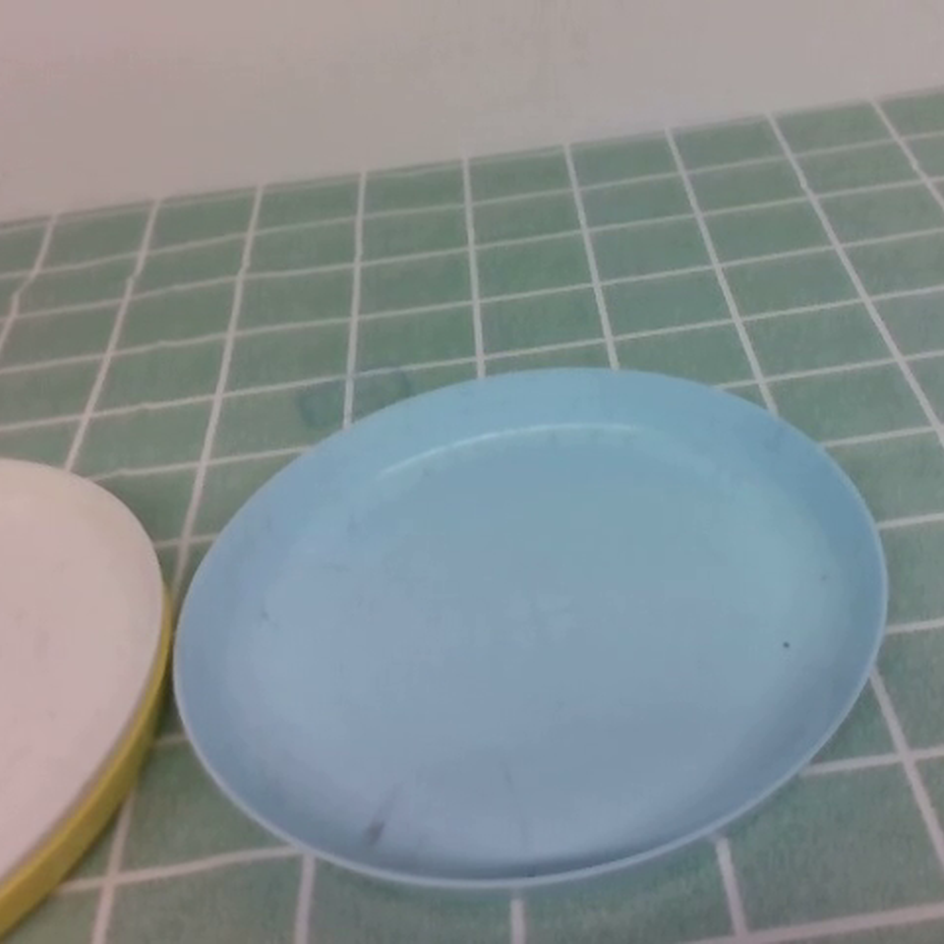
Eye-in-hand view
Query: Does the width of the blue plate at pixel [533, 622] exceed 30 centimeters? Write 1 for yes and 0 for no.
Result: 0
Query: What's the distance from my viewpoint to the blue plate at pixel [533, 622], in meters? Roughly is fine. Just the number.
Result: 0.33
